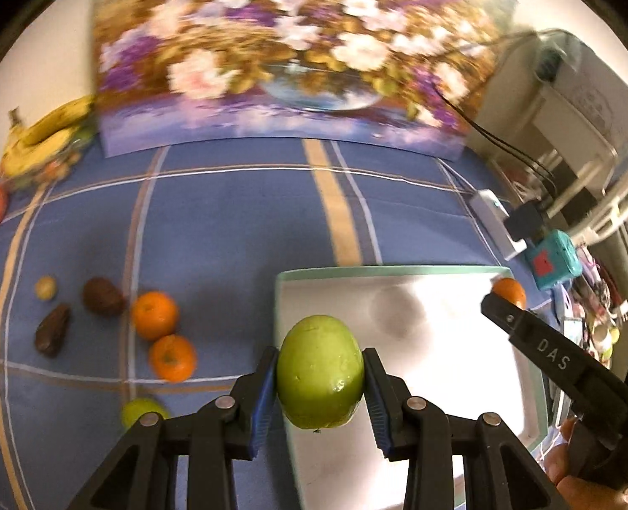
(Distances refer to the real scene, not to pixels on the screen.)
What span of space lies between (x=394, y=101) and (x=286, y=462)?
43.6cm

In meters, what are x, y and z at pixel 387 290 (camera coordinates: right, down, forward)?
(0.070, 0.032, 0.237)

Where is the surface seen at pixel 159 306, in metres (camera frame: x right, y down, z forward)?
(-0.113, 0.034, 0.161)

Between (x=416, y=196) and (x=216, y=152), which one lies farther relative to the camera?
(x=416, y=196)

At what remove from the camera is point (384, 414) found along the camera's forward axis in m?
0.069

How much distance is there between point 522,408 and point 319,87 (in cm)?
47.5

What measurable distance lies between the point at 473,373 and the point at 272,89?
39.8 centimetres

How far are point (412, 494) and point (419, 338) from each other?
0.195m

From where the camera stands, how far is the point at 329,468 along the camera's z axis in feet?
0.474

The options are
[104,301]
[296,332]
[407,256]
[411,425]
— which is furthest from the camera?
[407,256]

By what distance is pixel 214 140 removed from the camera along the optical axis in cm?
30.6

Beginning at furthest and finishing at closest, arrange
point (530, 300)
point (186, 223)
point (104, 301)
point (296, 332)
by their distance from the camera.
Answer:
point (530, 300), point (186, 223), point (104, 301), point (296, 332)

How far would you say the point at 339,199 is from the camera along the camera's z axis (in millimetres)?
279

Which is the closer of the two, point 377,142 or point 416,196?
point 416,196

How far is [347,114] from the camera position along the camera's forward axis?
0.323m

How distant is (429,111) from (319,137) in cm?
18.3

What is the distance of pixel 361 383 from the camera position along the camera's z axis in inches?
3.75

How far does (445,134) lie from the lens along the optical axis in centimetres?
36.8

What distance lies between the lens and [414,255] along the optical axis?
0.265 m

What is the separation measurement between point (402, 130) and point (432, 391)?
1.175ft

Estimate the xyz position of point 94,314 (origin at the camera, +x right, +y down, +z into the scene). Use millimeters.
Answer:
(-196, 45, 164)

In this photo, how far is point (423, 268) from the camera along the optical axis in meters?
0.230

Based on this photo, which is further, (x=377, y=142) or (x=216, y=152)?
(x=377, y=142)
